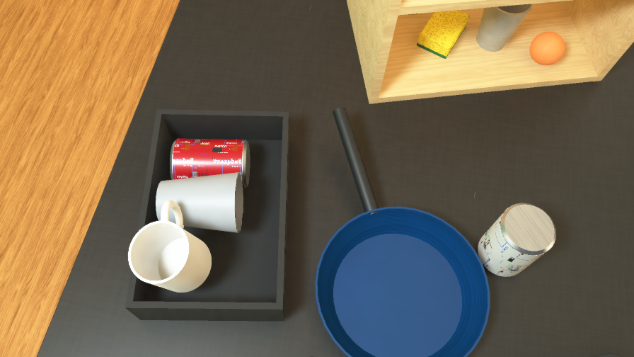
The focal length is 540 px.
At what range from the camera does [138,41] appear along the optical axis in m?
2.037

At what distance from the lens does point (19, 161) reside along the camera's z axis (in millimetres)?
1799

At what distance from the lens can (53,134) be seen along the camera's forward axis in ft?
6.064

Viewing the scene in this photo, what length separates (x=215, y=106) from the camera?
0.910 meters

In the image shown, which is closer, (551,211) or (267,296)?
(267,296)

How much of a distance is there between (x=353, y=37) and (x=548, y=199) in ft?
1.436

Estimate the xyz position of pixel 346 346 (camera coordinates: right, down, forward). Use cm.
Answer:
(3.9, 22.2, 71.1)

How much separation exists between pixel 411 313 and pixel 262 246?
23.6 centimetres

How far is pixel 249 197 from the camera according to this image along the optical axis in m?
0.835

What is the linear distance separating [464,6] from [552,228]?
32.2 cm

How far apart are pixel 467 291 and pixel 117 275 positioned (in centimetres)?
50.4

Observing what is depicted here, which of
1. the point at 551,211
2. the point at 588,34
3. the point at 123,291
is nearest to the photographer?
the point at 123,291

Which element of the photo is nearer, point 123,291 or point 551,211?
point 123,291

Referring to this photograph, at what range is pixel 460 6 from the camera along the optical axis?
73.6cm

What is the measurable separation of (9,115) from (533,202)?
176.5 cm

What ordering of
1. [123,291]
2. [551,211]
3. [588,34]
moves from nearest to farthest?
[123,291] < [551,211] < [588,34]

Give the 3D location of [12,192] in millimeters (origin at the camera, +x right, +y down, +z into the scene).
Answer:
(-990, 45, 1748)

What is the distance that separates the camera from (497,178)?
867 mm

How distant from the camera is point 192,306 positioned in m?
0.687

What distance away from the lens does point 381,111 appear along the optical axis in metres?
0.917

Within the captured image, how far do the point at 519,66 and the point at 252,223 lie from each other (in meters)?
0.544

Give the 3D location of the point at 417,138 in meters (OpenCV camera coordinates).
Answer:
(0.168, -0.067, 0.895)
